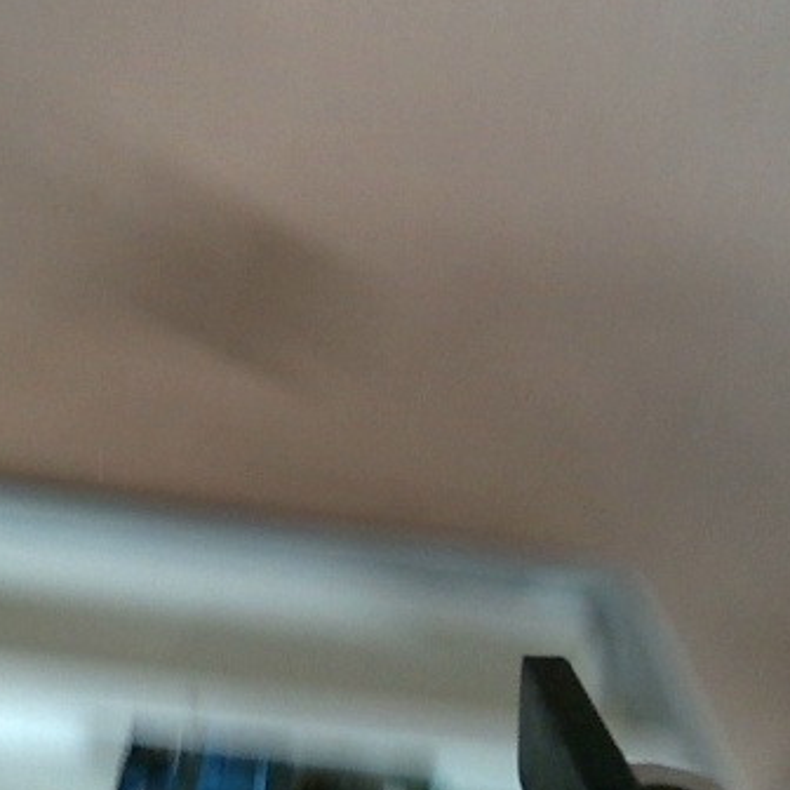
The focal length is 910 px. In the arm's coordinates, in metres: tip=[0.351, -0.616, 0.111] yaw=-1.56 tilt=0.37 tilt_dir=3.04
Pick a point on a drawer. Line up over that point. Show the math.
Drawer: pixel (139, 586)
Spot straight below the gripper: (289, 391)
Offset right in the image ~ -0.046 m
Offset up in the image ~ -0.054 m
Image right, in the arm's axes = (cos(yaw), sin(yaw)) = (cos(-1.56), sin(-1.56)) = (0.011, -1.000)
Image up, in the arm's axes = (-sin(yaw), cos(yaw)) = (1.000, 0.011)
Move = offset right * image right + offset up * image up = -0.046 * (0.011, -1.000) + (-0.054) * (1.000, 0.011) = (-0.055, 0.045) m
Target = tip + move = (0.351, -0.616) + (-0.055, 0.045) = (0.296, -0.571) m
Length of the move = sqrt((-0.055)**2 + 0.045**2) = 0.071 m
Lined up before moving (within 0.02 m)? 0.071 >= 0.02, so no
